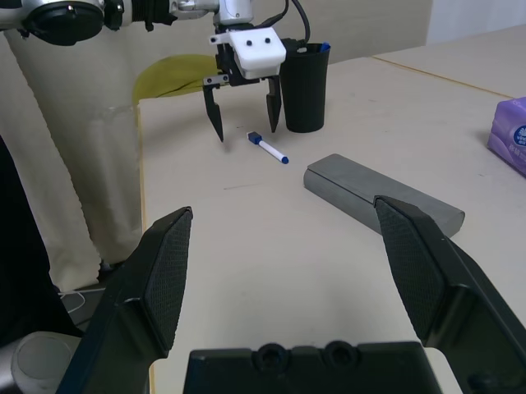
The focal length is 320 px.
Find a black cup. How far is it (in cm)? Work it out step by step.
Position in the image: (304, 70)
Edge pixels: (299, 132), (305, 51)
Size in pixels = √((305 - 299)² + (132 - 51)²) = 81 px
Physical size ≈ 12.0 cm
Depth = focal length · physical size / size in pixels = 320 · 12.0 / 81 = 47.4 cm
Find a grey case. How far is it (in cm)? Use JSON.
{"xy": [346, 184], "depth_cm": 33.4}
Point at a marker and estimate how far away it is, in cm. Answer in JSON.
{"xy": [255, 137], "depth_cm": 49.5}
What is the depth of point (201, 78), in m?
1.017
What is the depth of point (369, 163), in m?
0.413
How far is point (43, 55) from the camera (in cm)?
91.0
